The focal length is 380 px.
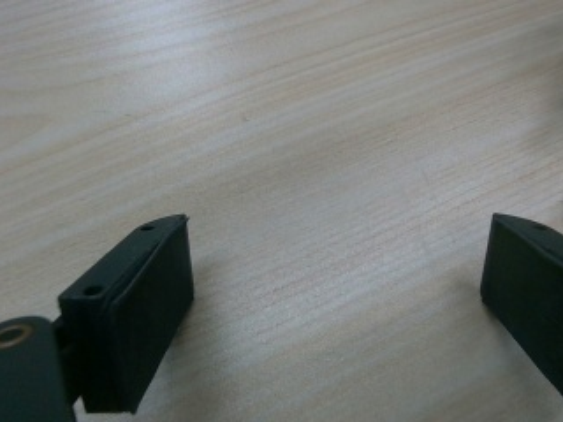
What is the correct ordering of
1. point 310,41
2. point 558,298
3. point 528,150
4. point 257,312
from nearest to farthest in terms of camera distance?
point 558,298 → point 257,312 → point 528,150 → point 310,41

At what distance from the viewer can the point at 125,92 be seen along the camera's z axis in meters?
0.14

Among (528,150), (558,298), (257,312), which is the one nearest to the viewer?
(558,298)

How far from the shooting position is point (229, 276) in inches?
4.21

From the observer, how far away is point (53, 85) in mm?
147

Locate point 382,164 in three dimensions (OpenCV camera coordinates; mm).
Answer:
(33, -15, 122)

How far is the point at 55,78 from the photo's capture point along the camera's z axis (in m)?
0.15

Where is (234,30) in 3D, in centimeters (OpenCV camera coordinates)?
(-1.9, -7.4, 15.8)

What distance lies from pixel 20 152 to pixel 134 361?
9.9 cm

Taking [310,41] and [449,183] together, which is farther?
[310,41]

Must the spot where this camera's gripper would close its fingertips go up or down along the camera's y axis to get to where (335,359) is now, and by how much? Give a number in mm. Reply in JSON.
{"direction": "down", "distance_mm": 30}

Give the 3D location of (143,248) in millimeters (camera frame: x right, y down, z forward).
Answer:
(-26, 7, 75)

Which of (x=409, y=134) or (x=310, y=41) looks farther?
(x=310, y=41)

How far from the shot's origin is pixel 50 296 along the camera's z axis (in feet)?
0.35

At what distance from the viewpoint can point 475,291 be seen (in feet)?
0.33

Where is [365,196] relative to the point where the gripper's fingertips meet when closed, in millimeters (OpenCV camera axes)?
(8, -12, 5)

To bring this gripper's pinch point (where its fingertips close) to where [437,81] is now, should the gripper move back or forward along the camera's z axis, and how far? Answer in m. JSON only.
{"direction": "forward", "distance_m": 0.027}

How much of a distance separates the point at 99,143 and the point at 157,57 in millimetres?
44

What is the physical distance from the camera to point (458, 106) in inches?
5.23

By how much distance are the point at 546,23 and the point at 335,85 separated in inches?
3.89

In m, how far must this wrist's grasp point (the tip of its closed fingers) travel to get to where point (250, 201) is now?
0.03

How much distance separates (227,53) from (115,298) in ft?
0.38

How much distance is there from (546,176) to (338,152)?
0.222 feet

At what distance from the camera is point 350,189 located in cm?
11.8

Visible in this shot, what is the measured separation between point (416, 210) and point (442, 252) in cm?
1.5

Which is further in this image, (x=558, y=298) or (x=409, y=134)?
(x=409, y=134)

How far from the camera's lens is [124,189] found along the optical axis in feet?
0.40
